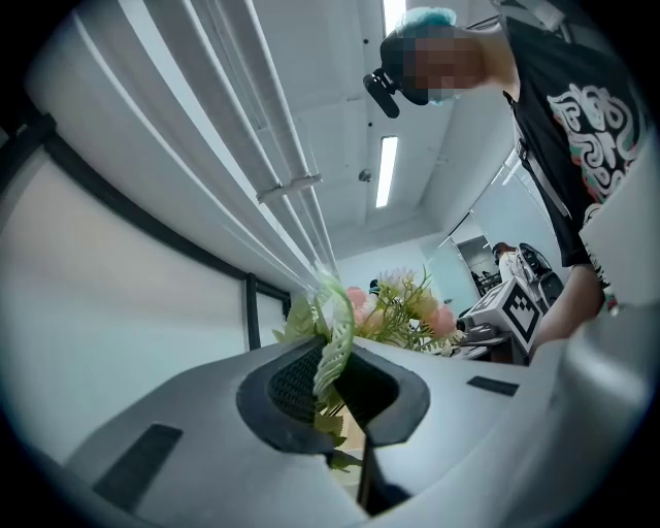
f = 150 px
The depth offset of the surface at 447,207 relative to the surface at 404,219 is -0.76m.
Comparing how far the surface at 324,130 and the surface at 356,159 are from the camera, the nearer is the surface at 324,130.
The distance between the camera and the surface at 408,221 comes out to 3.56m.
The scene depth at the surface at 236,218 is 0.97m.
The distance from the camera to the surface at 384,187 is 2.13m.
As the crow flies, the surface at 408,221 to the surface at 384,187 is 1.84m.
